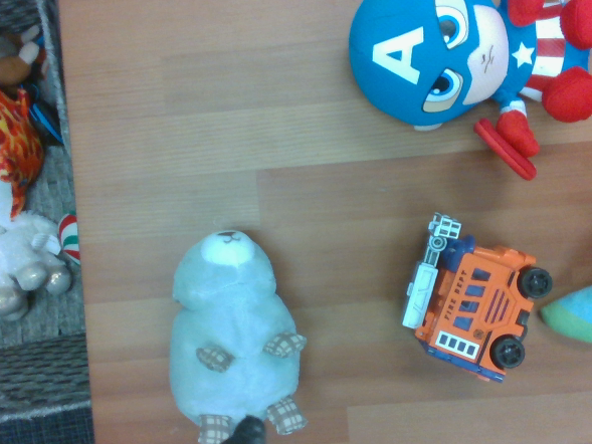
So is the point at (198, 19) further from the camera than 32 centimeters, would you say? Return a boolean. True
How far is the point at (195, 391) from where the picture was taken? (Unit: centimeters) 35.9 centimeters or so.
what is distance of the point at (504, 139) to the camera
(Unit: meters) It's 0.365 meters away.
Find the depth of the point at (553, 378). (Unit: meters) That's 0.424 meters.
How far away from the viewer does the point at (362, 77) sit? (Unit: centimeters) Roughly 35.9 centimeters.
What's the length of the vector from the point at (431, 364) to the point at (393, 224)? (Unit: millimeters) They're about 100 millimeters apart.
